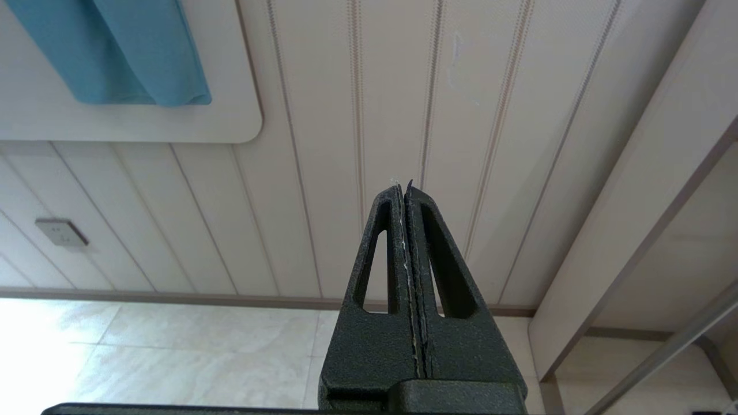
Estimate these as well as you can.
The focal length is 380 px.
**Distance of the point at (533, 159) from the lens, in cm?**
70.0 cm.

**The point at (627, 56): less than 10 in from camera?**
No.

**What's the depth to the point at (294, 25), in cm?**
56.0 cm.

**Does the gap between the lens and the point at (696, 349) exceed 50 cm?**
Yes.

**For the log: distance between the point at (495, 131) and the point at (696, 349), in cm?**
86.1 cm.

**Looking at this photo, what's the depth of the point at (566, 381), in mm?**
930 mm.

